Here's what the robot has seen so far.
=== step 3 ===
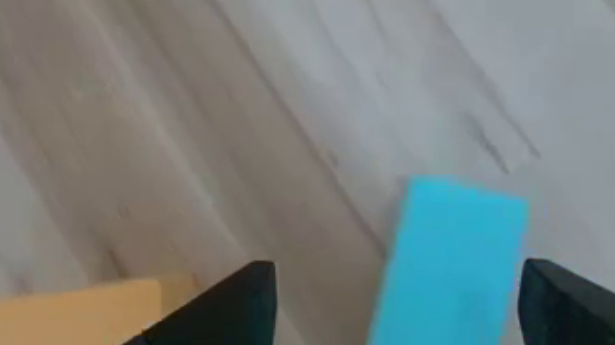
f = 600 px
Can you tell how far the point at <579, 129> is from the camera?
170 millimetres.
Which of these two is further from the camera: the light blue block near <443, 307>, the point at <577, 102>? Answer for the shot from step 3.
The point at <577, 102>.
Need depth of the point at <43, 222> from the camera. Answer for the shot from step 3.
184 millimetres.
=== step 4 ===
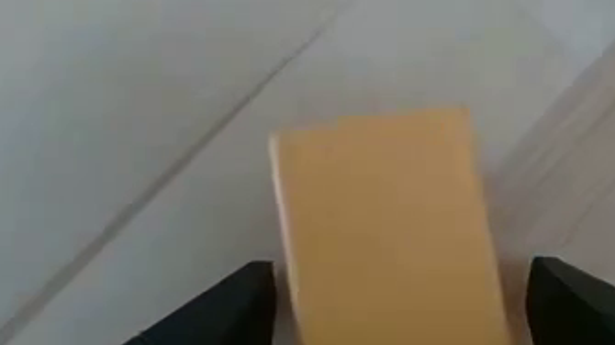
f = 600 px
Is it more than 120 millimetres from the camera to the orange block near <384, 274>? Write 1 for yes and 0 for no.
0
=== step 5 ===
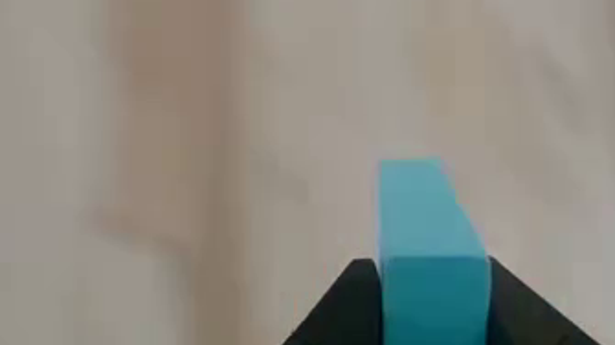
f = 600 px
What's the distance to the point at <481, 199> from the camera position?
328 millimetres.
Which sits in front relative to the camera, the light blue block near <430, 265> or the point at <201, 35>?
The light blue block near <430, 265>.
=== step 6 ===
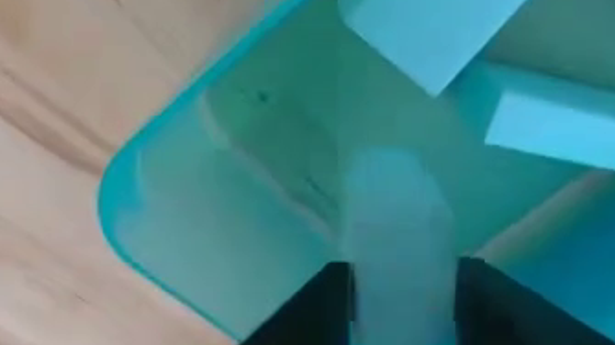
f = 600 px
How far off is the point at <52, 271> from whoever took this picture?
207 millimetres.
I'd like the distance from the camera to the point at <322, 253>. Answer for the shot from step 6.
204 millimetres.
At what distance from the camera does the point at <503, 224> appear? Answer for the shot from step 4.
111 millimetres.
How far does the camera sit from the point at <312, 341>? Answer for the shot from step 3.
171 millimetres.
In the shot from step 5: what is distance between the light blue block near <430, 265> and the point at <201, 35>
325 millimetres.
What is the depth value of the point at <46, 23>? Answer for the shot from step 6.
167 millimetres.
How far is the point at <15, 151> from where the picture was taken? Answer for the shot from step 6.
186 millimetres.
